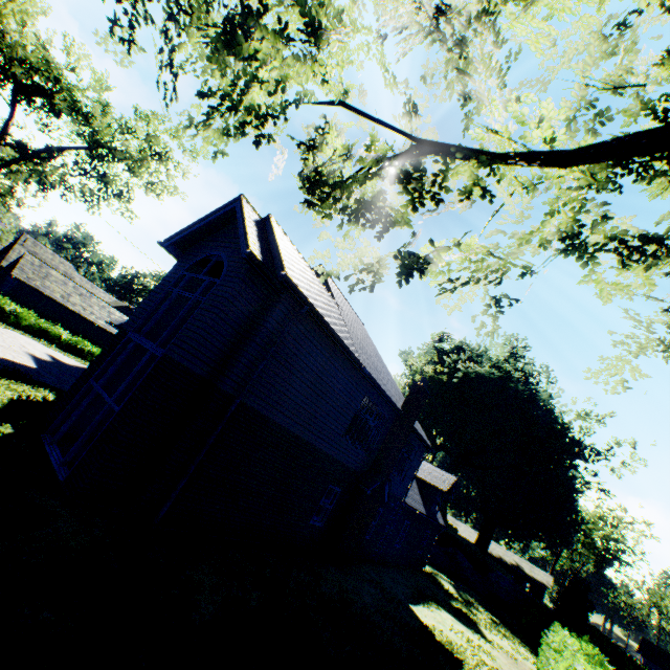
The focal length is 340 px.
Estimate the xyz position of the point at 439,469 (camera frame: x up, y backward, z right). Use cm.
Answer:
(-1055, -2628, 817)

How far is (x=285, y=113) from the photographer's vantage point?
2.74 meters

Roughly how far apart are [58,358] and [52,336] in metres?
11.1

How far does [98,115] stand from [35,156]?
25.5 feet

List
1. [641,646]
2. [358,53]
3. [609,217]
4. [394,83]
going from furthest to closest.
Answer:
[641,646] > [394,83] > [358,53] > [609,217]

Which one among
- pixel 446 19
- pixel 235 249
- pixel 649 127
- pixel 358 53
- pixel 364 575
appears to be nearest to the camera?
pixel 446 19

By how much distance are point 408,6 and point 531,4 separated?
32.3 inches

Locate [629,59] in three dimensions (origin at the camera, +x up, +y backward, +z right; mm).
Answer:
(1967, -2389, 2101)

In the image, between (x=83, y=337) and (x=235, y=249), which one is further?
(x=83, y=337)

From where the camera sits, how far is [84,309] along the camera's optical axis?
33000 mm

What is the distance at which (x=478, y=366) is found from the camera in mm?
48719

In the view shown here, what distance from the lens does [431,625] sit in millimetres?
13797

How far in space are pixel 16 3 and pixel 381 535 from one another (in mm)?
35319

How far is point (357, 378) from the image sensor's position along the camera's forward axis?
43.3 feet

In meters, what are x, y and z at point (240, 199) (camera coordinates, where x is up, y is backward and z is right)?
(4.23, -10.46, -2.96)

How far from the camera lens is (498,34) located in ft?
5.83

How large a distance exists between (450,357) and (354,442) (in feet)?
102

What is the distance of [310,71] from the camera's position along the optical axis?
250 centimetres

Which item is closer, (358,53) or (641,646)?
(358,53)

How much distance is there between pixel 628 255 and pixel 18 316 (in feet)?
121

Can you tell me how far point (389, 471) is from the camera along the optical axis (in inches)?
627

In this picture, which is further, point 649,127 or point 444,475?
point 444,475

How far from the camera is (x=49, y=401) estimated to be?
12414 millimetres
